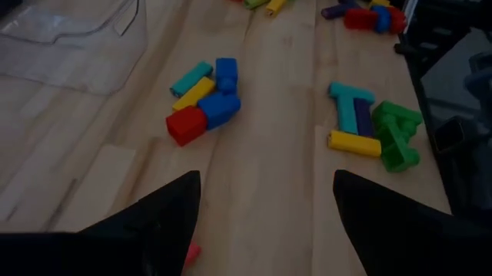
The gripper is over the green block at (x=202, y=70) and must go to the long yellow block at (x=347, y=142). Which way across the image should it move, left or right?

right

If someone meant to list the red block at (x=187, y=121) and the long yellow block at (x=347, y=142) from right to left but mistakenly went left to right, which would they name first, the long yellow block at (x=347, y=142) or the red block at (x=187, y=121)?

the red block

